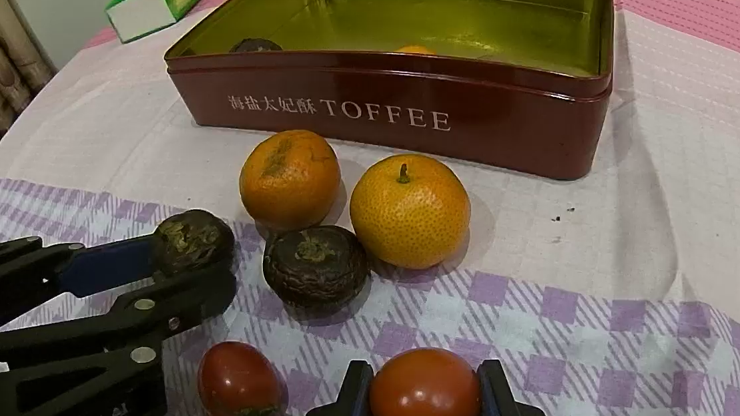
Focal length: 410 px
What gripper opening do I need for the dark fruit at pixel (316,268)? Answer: Around 3.6 cm, I'd say.
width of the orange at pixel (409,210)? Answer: I'd say 3.9 cm.
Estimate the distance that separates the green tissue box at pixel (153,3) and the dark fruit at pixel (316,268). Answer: approx 43.8 cm
